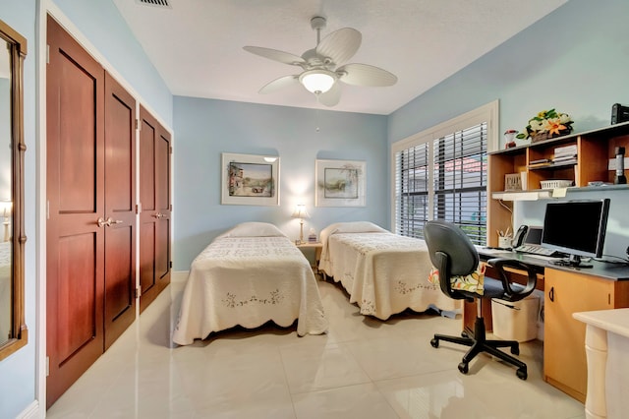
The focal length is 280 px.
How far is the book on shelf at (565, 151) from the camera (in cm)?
201.4
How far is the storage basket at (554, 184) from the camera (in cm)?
207.4
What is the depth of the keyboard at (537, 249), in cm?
222.2
